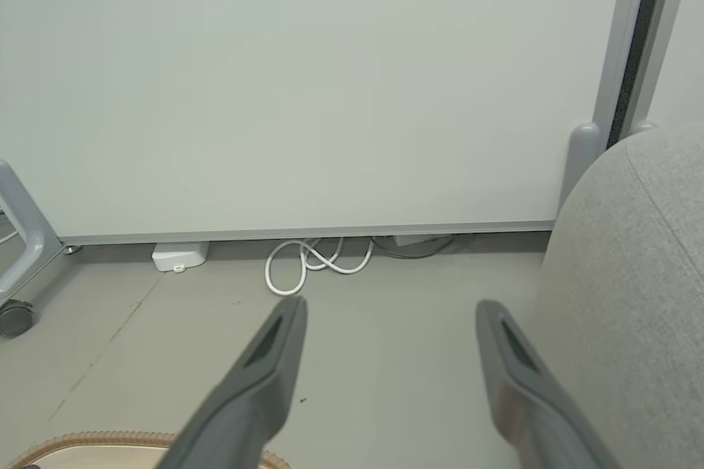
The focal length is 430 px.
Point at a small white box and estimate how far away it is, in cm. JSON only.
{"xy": [181, 256], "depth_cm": 80.8}
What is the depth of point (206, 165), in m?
0.676
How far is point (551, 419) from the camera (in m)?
0.071
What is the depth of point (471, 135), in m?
0.615
